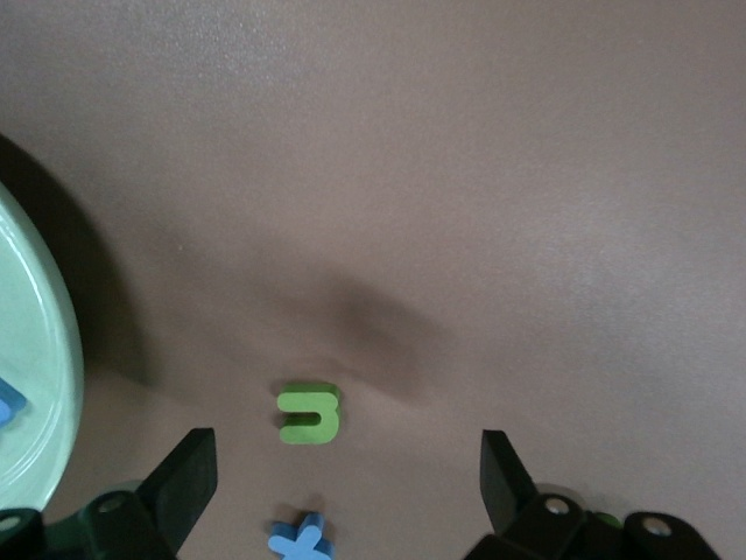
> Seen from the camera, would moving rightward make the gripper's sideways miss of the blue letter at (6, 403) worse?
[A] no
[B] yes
B
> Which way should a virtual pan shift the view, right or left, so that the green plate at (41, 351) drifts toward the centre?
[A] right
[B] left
B
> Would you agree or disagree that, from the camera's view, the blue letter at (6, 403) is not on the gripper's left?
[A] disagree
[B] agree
A
